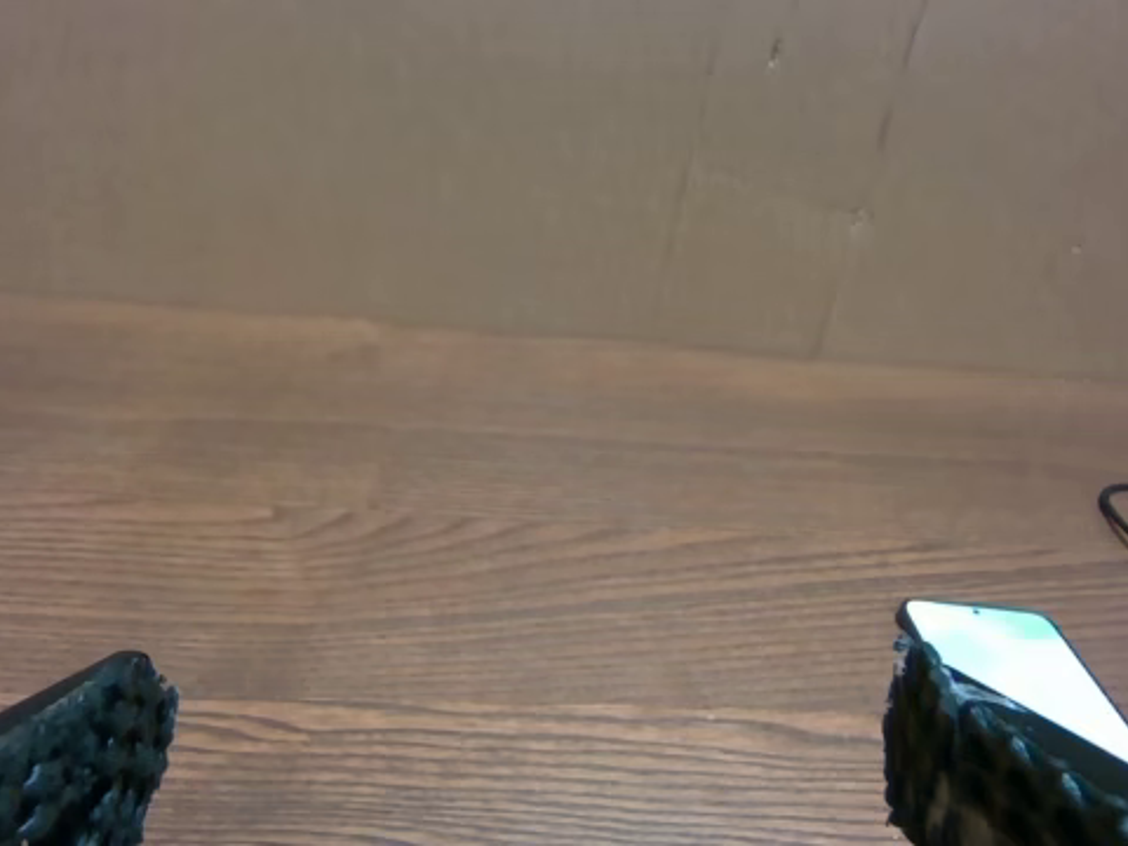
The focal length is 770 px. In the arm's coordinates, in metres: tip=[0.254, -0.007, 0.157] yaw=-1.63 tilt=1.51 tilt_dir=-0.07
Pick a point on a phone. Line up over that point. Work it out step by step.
Phone: pixel (1002, 645)
Where the gripper would land: below the image
Offset right in the image ≈ 0.241 m
Offset up in the image ≈ 0.192 m
Image right, in the arm's axes = (cos(yaw), sin(yaw)) = (cos(-1.63), sin(-1.63)) = (-0.059, -0.998)
Image up, in the arm's axes = (-sin(yaw), cos(yaw)) = (0.998, -0.059)
Move = offset right · image right + offset up · image up = 0.241 · (-0.059, -0.998) + 0.192 · (0.998, -0.059) = (0.177, -0.252) m
Goal = tip + move = (0.254, -0.007) + (0.177, -0.252) = (0.431, -0.259) m
Length of the move = √(0.177² + (-0.252)²) = 0.308 m
Lined up before the move (within 0.02 m)? 0.308 ≥ 0.02, so no
